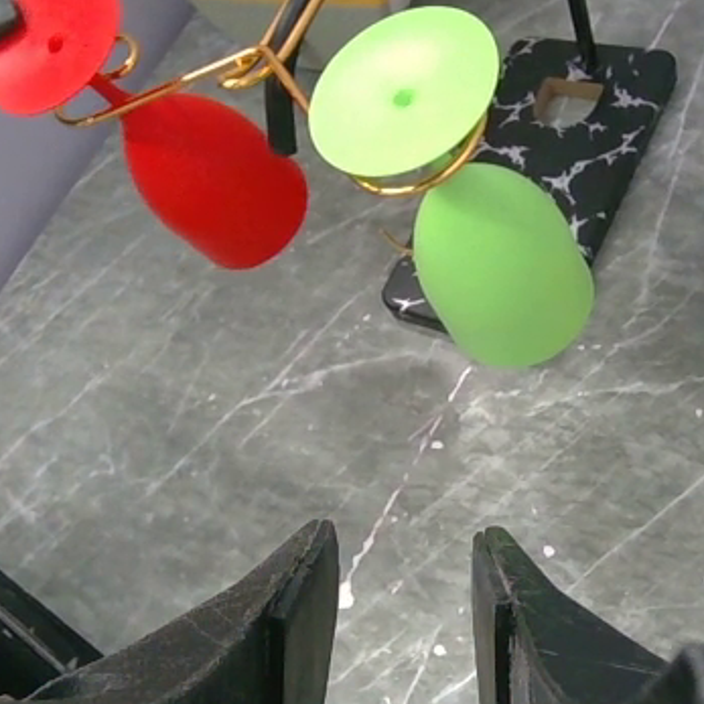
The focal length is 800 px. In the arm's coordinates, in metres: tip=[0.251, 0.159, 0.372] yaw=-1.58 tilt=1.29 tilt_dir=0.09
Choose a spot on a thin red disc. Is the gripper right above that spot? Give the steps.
Thin red disc: pixel (35, 69)
Going straight down, the gripper lands at: (640, 694)
Offset right in the image ≈ -0.199 m
Offset up in the image ≈ 0.238 m
Image right, in the arm's axes = (cos(yaw), sin(yaw)) = (cos(-1.58), sin(-1.58)) = (-0.009, -1.000)
Image up, in the arm's axes = (-sin(yaw), cos(yaw)) = (1.000, -0.009)
Move = offset right * image right + offset up * image up = -0.199 * (-0.009, -1.000) + 0.238 * (1.000, -0.009) = (0.240, 0.197) m
Target = tip + move = (0.251, 0.159) + (0.240, 0.197) = (0.491, 0.356) m
Distance to move = sqrt(0.240^2 + 0.197^2) = 0.310 m
Lined up (within 0.02 m)? 0.310 >= 0.02, so no
